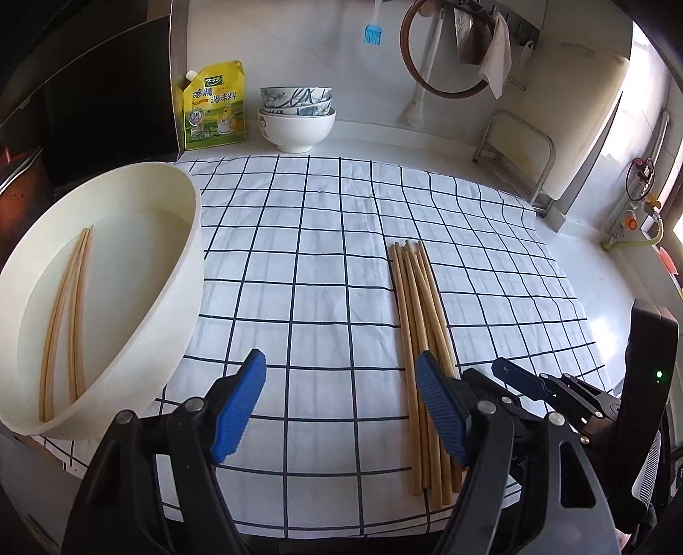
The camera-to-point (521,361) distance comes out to 0.207 m.
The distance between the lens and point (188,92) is 0.326 m.
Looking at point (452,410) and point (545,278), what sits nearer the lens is point (452,410).
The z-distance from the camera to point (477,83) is 0.382 m.
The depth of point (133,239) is 0.205 m.
